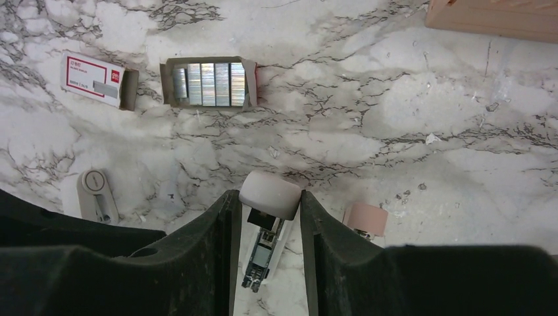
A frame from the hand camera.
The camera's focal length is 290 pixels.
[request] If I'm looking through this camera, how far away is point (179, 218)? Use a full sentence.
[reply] The range from the camera to point (179, 218) is 0.282 metres.
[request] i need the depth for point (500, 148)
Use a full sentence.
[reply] From where the picture was taken, point (500, 148) is about 0.200 metres away.
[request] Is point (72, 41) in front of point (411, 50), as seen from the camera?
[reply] No.
